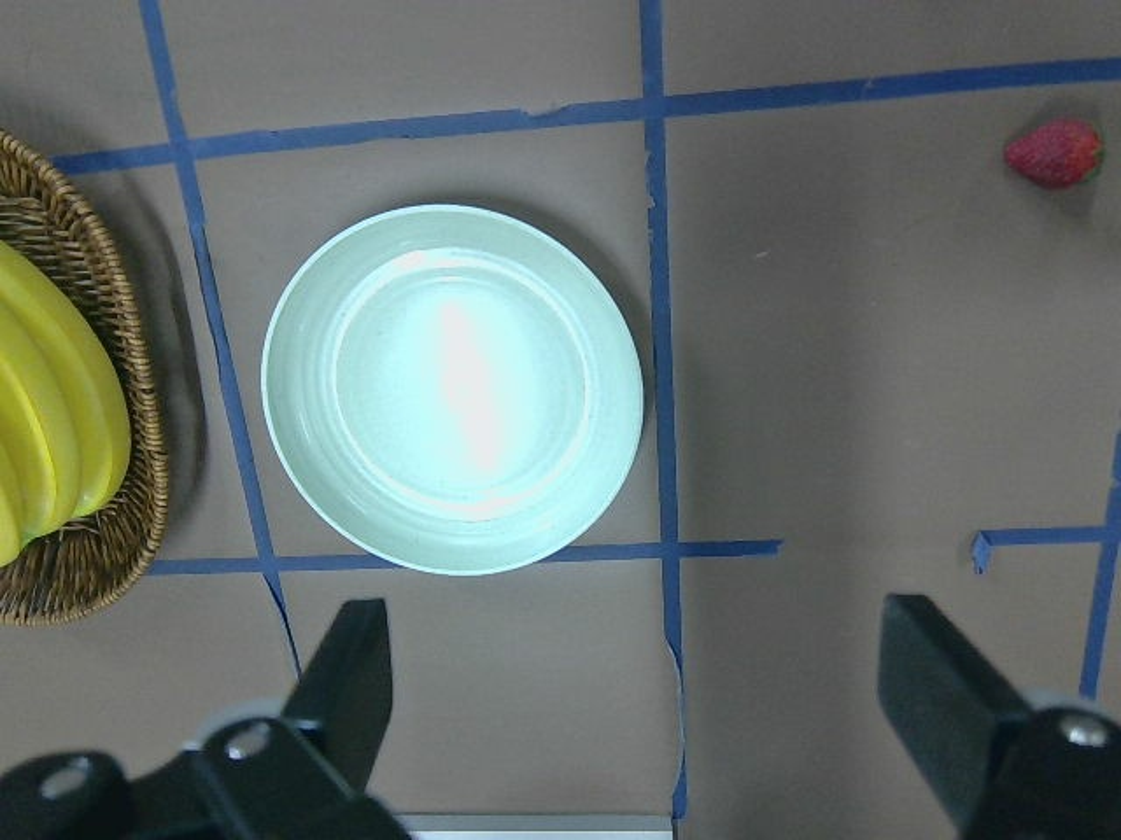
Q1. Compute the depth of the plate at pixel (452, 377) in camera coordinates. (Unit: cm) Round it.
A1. 43 cm

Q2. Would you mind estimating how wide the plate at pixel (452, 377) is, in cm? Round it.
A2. 20 cm

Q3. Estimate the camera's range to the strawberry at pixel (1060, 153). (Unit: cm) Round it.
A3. 36 cm

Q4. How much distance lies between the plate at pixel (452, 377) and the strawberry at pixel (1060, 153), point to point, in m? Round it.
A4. 0.30 m

